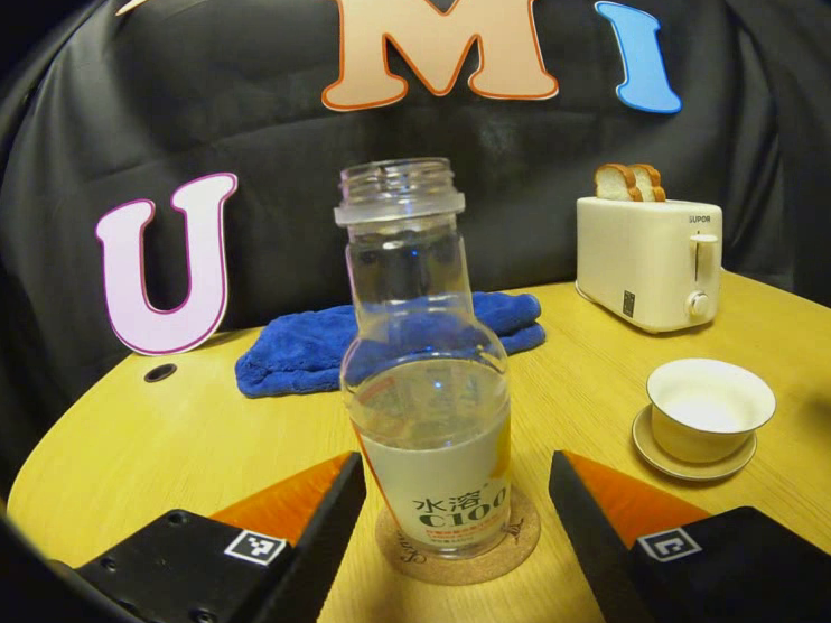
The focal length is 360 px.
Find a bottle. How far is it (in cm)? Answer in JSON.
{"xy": [425, 361], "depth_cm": 9.7}
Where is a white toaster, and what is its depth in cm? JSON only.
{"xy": [649, 243], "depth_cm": 32.7}
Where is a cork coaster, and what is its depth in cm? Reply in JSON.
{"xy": [439, 570], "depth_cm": 12.6}
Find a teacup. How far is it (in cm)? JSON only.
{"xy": [712, 402], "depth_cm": 19.2}
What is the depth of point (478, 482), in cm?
11.1
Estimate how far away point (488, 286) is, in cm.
56.1
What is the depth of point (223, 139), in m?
0.370
